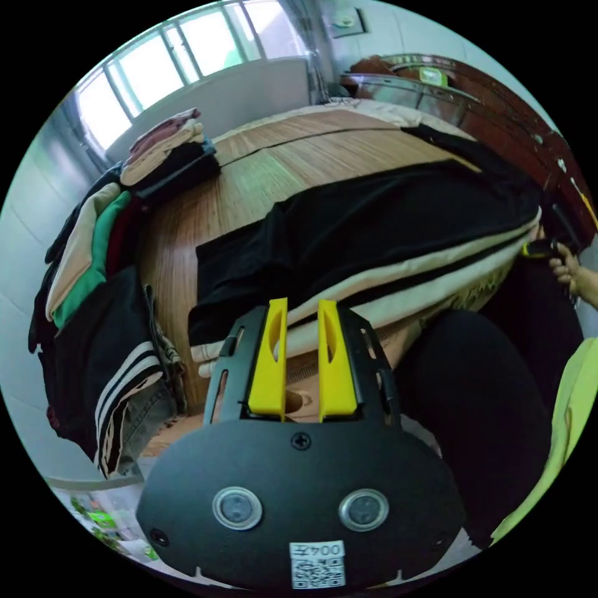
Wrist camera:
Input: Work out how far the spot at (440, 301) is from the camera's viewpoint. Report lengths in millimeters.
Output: 229
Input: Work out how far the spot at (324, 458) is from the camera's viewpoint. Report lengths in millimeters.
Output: 41
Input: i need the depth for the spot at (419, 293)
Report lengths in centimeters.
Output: 23.5
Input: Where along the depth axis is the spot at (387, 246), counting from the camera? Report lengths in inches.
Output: 11.1
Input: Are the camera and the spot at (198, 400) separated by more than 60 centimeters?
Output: No.
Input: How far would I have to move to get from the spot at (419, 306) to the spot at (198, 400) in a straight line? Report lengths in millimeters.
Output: 387
